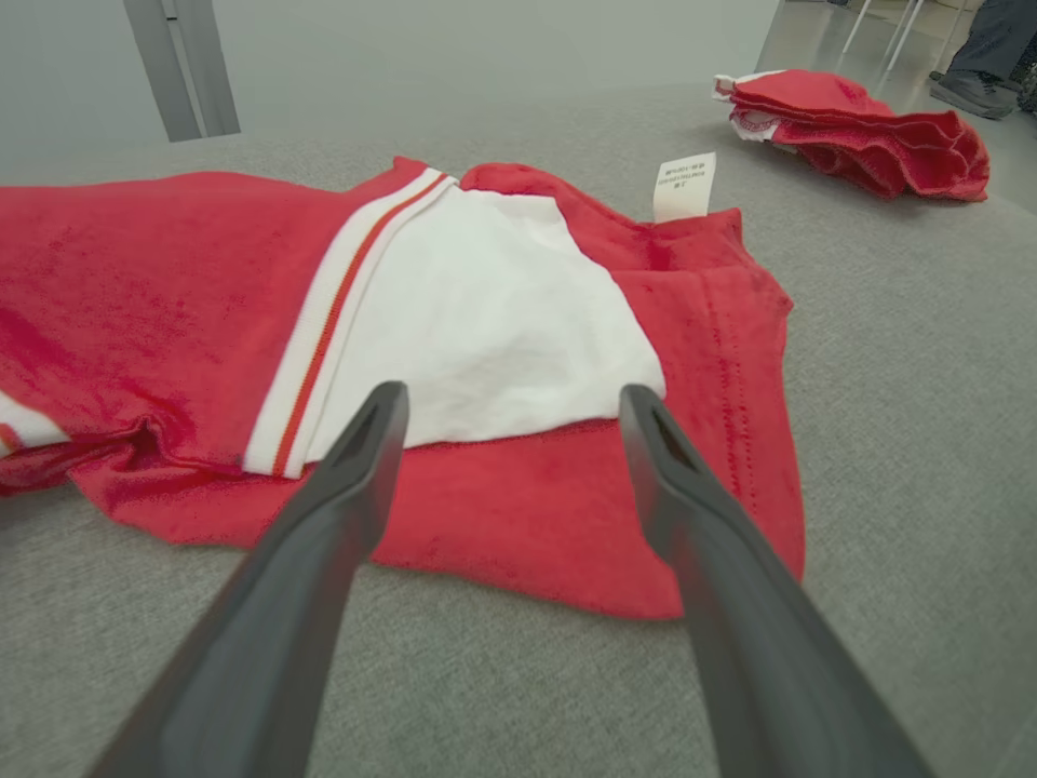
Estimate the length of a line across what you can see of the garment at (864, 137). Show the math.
Physical span ≈ 20.5 cm
Endpoints: (714, 90), (988, 177)
Span in pixels = √((988 - 714)² + (177 - 90)²) = 287 px
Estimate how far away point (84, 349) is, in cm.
14.8
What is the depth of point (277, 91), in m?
0.609
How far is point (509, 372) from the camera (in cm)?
17.5
